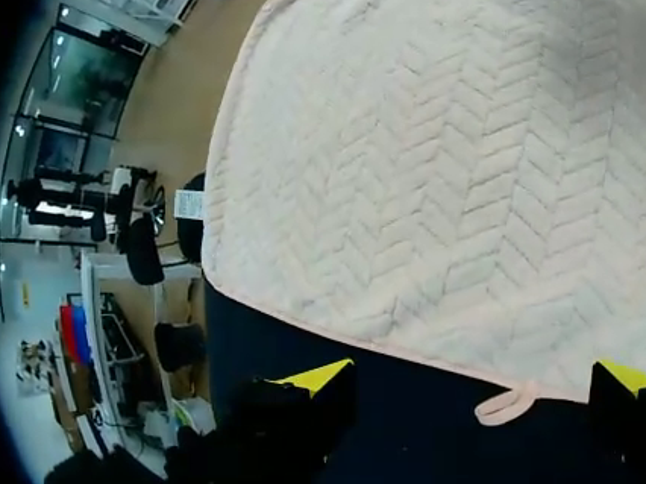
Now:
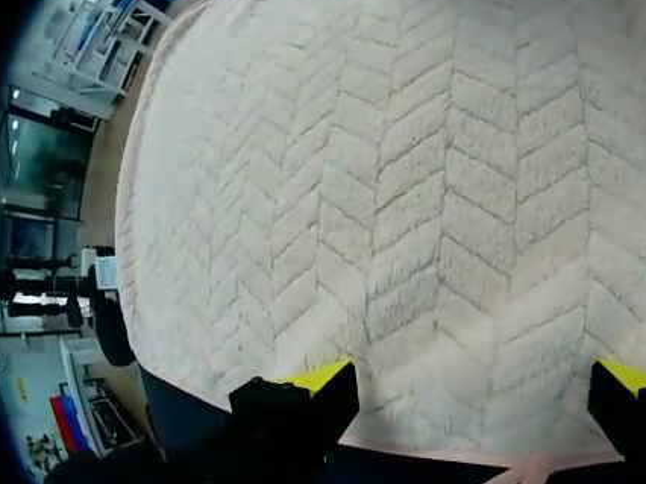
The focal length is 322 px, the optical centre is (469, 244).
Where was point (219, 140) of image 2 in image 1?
[335, 126]
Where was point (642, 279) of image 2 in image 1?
[614, 288]
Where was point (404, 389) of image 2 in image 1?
[458, 325]
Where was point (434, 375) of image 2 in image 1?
[480, 319]
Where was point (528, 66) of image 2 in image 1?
[576, 138]
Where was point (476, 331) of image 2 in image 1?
[512, 297]
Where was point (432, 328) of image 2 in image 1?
[485, 291]
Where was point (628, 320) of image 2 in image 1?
[601, 310]
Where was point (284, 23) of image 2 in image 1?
[397, 41]
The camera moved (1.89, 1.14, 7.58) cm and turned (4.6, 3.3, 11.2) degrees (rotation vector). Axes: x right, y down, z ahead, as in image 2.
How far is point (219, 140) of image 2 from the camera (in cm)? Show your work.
In image 1: (335, 126)
Lens distortion: too large to triangulate
Depth by eye ≈ 13.7 cm
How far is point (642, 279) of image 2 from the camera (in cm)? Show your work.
In image 1: (614, 288)
Lens distortion: too large to triangulate
Depth by eye ≈ 10.2 cm
